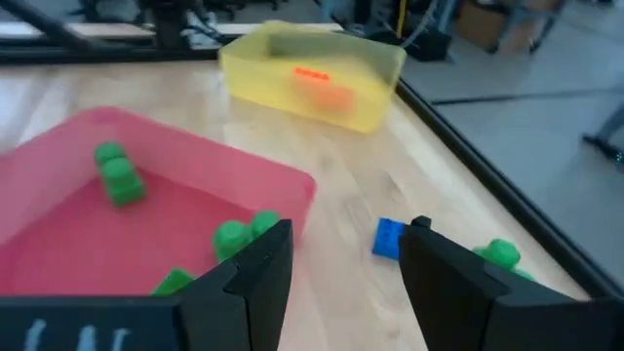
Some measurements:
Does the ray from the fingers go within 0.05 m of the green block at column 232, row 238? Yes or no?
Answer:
No.
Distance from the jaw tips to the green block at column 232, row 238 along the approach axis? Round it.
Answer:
About 0.13 m.
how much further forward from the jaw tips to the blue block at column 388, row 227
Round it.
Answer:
About 0.17 m.
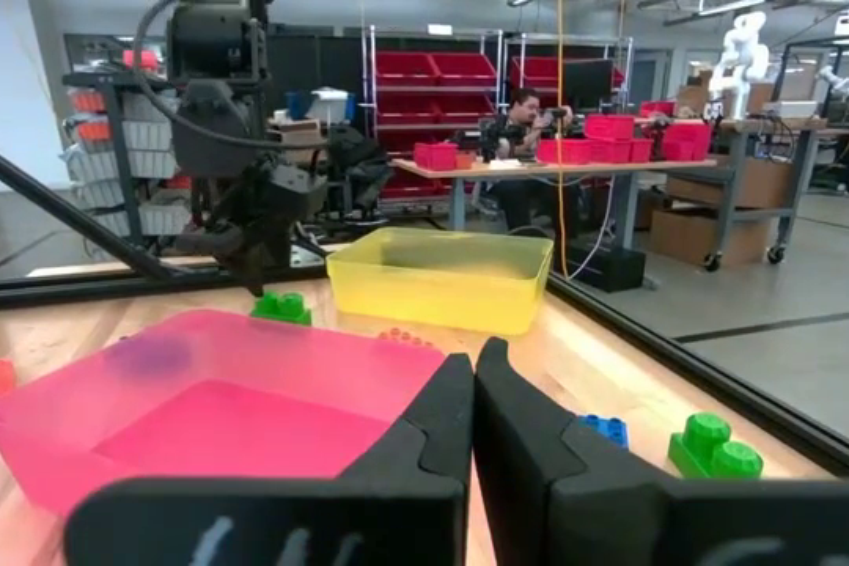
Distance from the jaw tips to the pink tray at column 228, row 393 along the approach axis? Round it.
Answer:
About 0.29 m.
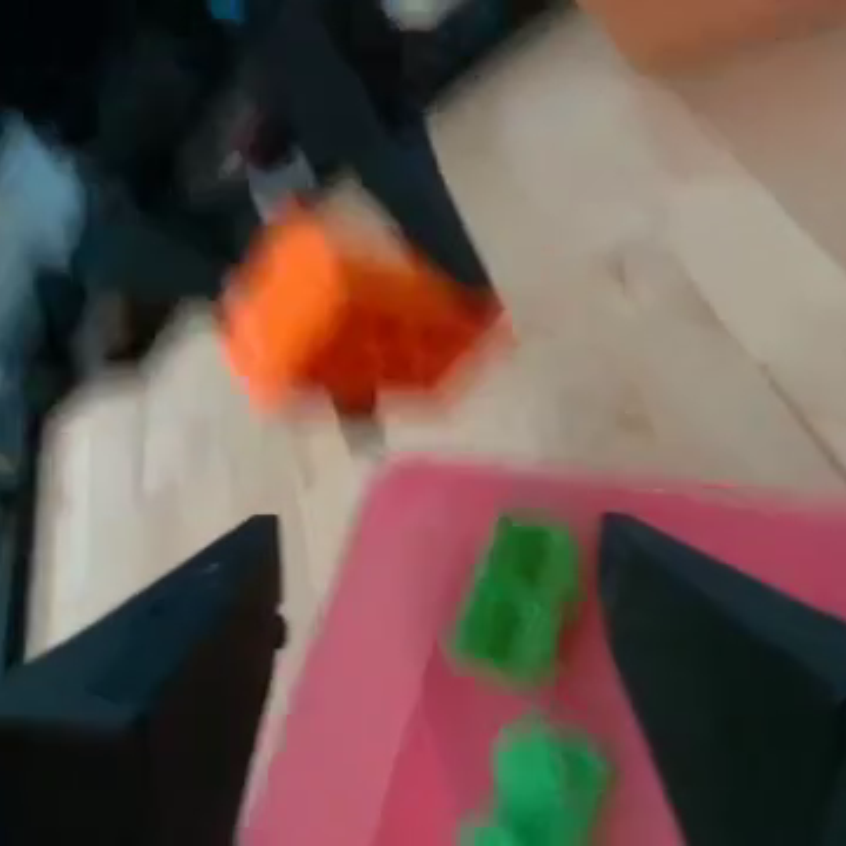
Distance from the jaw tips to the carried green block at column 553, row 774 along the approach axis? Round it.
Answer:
About 0.10 m.
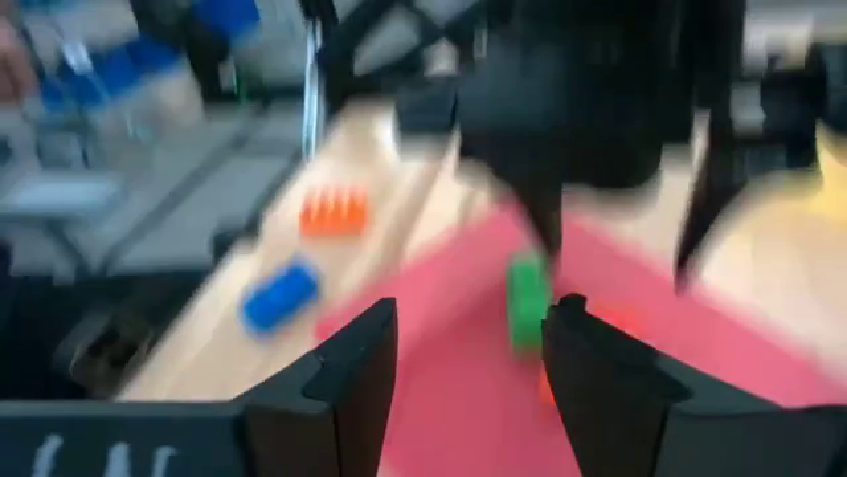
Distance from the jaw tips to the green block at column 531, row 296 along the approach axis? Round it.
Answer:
About 0.15 m.
